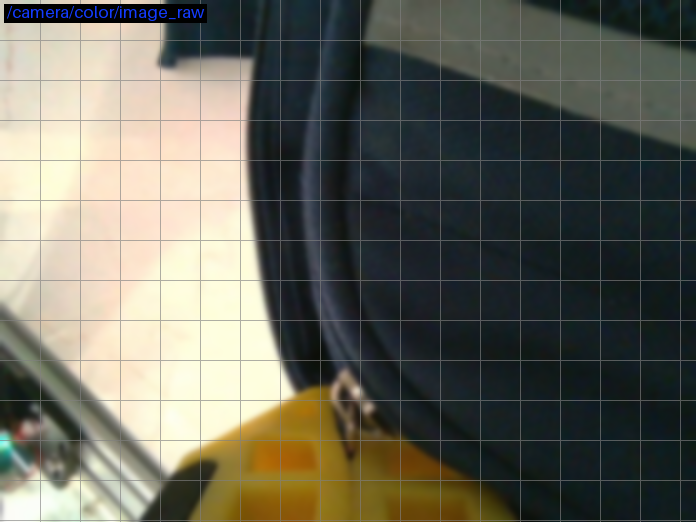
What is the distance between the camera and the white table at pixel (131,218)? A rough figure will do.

10 inches.

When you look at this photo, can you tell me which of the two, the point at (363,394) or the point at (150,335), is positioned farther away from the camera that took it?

The point at (150,335).

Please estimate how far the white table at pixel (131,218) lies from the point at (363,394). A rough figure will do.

10 inches.

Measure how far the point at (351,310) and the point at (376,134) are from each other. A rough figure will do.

1 inch.

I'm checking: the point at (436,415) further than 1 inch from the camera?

Yes.

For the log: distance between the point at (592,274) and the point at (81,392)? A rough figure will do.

15 inches.

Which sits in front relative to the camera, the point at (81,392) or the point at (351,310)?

The point at (351,310).

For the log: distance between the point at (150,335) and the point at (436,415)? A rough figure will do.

10 inches.

